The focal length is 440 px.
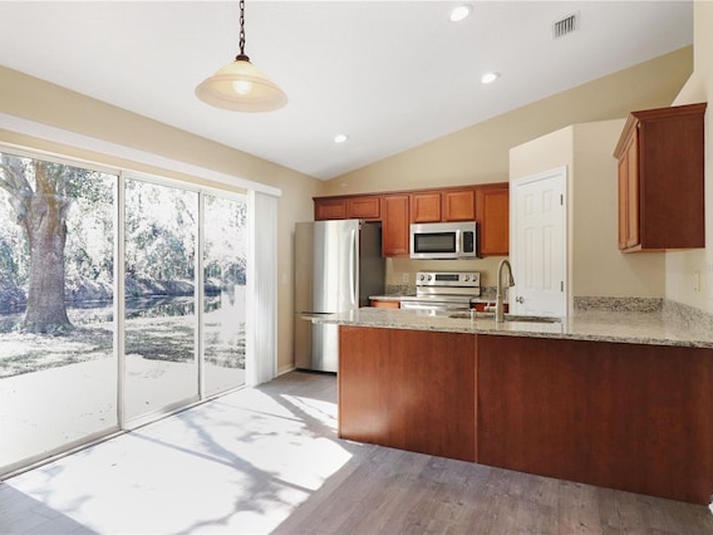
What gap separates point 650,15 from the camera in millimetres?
3527

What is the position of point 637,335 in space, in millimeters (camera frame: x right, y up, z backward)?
(1457, -355, -2300)

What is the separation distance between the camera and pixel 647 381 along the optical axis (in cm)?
247

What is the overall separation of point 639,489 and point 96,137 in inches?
163

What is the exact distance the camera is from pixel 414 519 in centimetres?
222

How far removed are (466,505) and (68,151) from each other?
11.2 ft

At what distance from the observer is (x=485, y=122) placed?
5.33m

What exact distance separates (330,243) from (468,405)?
9.73 ft

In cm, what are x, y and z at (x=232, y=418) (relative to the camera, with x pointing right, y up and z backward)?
(-106, -129, -372)

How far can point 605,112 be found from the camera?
463cm

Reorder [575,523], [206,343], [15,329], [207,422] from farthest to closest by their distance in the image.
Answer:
[206,343], [207,422], [15,329], [575,523]

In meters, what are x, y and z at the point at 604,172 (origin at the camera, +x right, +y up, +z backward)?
(2.12, 0.81, -3.77)

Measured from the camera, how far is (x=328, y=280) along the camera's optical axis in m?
5.36

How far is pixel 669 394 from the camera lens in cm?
243

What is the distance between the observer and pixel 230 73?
176 cm

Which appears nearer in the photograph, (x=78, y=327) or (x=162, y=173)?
(x=78, y=327)

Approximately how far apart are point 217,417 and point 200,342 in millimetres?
851

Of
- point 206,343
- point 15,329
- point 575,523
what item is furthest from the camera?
point 206,343

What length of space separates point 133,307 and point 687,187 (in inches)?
157

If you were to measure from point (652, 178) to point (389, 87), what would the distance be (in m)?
2.24

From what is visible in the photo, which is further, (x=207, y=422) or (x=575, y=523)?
(x=207, y=422)

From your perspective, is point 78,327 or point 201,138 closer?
point 78,327

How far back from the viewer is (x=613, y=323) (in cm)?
282
